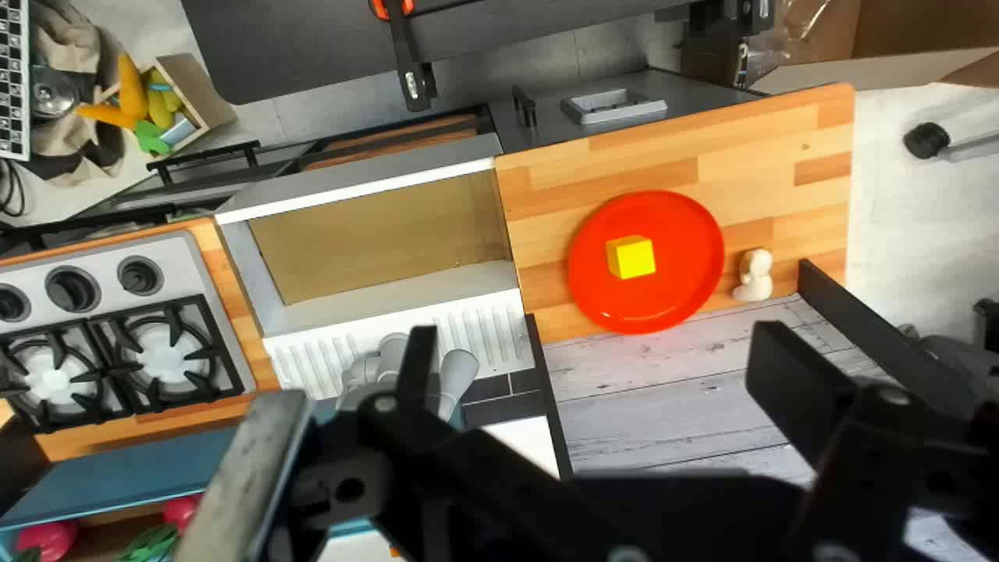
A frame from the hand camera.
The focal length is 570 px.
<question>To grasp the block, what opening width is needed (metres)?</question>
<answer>0.053</answer>
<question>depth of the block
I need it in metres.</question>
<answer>0.670</answer>
